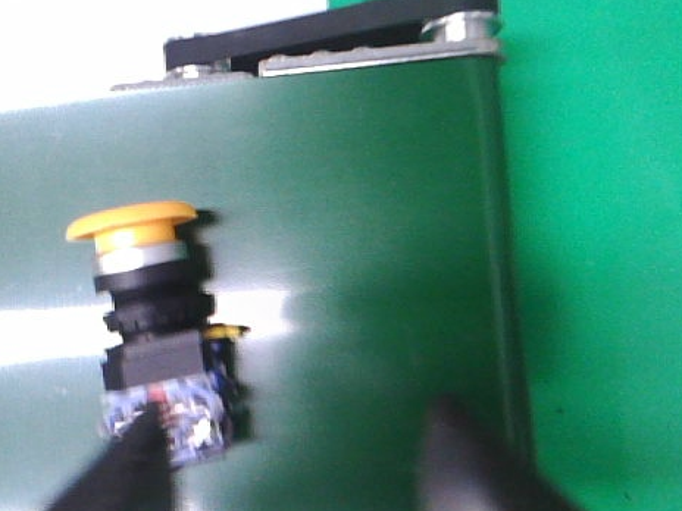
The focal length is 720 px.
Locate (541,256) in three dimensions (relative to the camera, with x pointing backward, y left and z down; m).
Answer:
(-0.300, -0.081, 0.000)

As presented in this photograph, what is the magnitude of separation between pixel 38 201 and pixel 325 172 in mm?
95

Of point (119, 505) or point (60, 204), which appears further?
point (60, 204)

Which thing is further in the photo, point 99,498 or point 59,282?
point 59,282

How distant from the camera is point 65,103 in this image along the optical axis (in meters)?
0.236

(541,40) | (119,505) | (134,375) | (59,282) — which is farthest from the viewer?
(541,40)

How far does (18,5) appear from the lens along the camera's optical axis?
0.308 metres

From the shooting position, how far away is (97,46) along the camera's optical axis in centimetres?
30.6

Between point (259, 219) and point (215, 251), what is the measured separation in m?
0.018

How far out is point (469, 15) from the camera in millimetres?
239

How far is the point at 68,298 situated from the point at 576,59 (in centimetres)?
22.2

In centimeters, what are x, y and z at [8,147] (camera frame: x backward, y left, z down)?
(-23.5, 11.0, -3.6)

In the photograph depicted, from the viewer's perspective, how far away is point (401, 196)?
0.772ft

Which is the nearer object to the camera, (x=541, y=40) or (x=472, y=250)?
(x=472, y=250)

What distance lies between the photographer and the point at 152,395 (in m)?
0.210

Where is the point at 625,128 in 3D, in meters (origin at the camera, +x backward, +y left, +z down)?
(-0.305, -0.116, -0.052)

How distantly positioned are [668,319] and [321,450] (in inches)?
6.17

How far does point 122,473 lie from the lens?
102 mm

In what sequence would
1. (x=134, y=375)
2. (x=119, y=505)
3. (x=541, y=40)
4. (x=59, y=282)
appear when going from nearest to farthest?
1. (x=119, y=505)
2. (x=134, y=375)
3. (x=59, y=282)
4. (x=541, y=40)

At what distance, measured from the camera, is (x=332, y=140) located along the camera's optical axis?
236mm

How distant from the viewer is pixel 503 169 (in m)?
0.241

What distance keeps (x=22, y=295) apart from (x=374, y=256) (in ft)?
0.379

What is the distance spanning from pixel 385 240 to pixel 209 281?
59 millimetres
